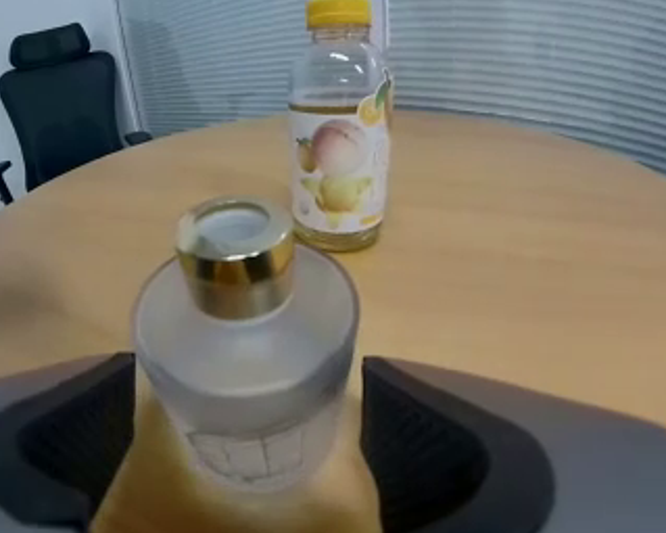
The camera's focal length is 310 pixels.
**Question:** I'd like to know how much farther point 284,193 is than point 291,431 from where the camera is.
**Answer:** By about 23.9 cm.

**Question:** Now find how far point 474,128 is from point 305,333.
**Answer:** Roughly 63.5 cm.

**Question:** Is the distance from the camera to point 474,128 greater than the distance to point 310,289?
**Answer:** yes

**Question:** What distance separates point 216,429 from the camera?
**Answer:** Somewhere near 7.3 cm.

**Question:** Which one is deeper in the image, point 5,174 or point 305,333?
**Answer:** Point 5,174 is the farther one.

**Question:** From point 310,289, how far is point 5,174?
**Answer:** About 158.5 cm, straight-line.

